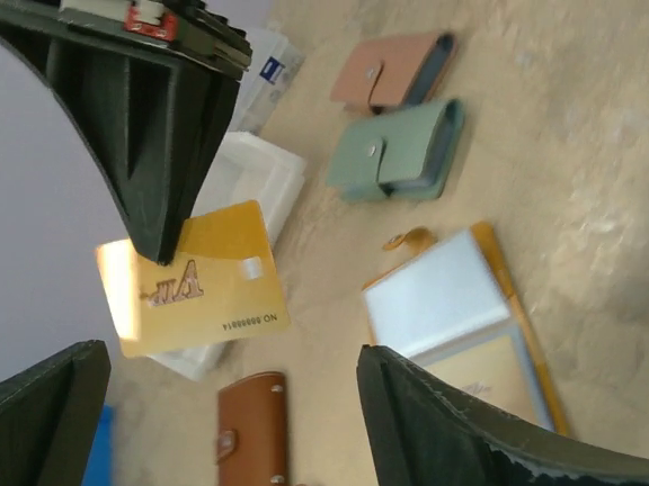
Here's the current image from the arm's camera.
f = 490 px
**how far from the orange-yellow credit card @ (205, 300) are the gripper tips right now
(Unit: m) Round it. Leave out the unit.**
0.07

**left or right to line up w/ the green wallet @ (391, 162)?**
right

**Is the gap between the fingertips and the card holder @ (251, 399) smaller than 0.2 m?**
nope

**What advance is still needed to bring the fingertips level with the green wallet @ (391, 162) in m? Round it. Leave out the unit.**
0.22

